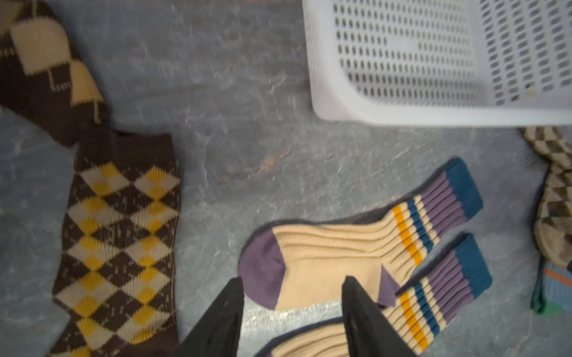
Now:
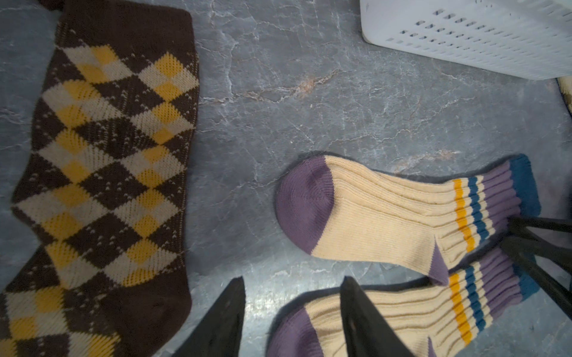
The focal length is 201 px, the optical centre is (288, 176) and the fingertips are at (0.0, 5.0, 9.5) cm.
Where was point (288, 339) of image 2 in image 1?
out of view
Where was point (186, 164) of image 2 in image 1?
[173, 245]
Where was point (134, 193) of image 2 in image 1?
[135, 273]
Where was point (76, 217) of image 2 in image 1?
[95, 298]
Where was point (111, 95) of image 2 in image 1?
[115, 202]
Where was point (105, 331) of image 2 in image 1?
out of view
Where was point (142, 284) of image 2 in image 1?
[144, 341]
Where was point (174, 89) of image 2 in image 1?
[160, 190]
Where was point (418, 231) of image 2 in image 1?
[366, 264]
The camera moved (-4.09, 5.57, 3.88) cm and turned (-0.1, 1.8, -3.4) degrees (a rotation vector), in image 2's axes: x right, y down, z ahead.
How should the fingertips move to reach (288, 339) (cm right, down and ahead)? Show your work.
In image 1: out of view, so can't triangulate
Depth ≈ 14.5 cm
Right of the camera ≈ 0.0 cm
Down from the camera ≈ 11.1 cm
From the fingertips = (right, down, depth) - fingertips = (0.0, 11.1, 14.5) - (0.0, 5.0, 9.5) = (0.0, 6.1, 5.0) cm
Would the fingertips close on that exact spot? no
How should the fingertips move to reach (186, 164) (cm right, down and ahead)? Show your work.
In image 1: (173, 245)
Lens distortion: small, but non-square pixels can throw off triangulation
Depth ≈ 12.7 cm
Right of the camera = (x - centre x) · depth / focal length = (186 - 288) · 12.7 / 201 = -6.4 cm
Down from the camera = (y - centre y) · depth / focal length = (164 - 176) · 12.7 / 201 = -0.8 cm
From the fingertips = (right, down, depth) - fingertips = (-6.4, -0.8, 12.7) - (0.0, 5.0, 9.5) = (-6.4, -5.8, 3.2) cm
Would the fingertips close on that exact spot? no
